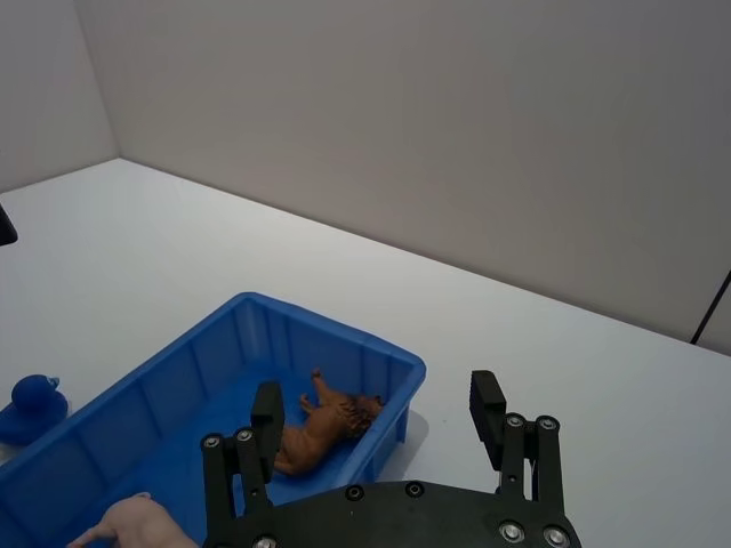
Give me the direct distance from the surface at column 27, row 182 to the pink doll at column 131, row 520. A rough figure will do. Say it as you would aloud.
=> twenty-nine inches
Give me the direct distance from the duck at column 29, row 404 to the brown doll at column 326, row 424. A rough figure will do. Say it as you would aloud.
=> nine inches
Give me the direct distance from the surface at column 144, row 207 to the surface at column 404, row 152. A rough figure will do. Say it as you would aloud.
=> seventeen inches
